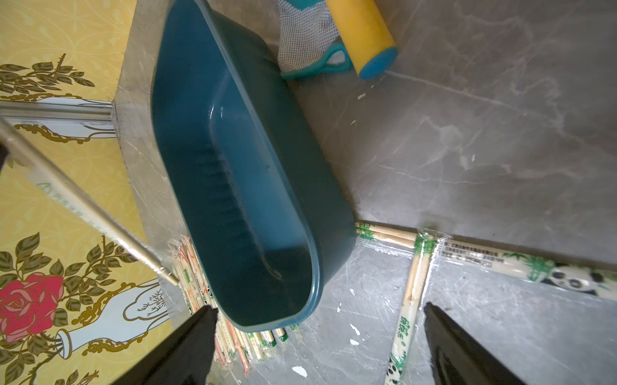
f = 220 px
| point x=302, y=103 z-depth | 7.3 inches |
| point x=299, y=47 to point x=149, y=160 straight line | 17.8 inches |
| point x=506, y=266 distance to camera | 4.7 inches |
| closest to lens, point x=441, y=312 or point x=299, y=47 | point x=441, y=312 |
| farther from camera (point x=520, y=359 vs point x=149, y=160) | point x=149, y=160 |
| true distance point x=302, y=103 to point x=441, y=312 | 6.5 inches |
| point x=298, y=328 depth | 9.7 inches |
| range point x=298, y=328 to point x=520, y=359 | 7.5 inches |
